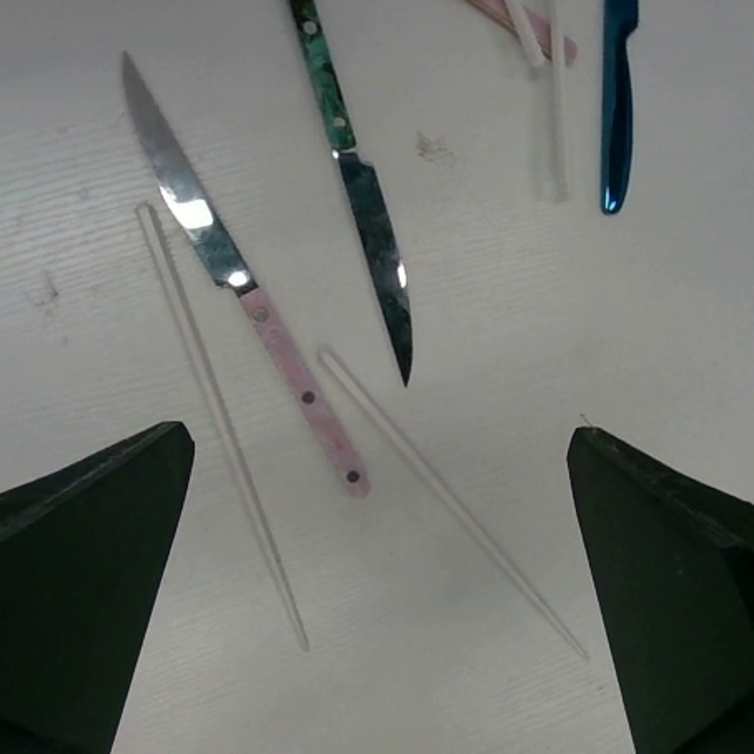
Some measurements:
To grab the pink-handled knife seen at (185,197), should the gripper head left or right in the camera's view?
Left
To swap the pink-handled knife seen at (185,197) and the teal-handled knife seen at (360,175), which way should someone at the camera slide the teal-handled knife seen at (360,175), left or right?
Left
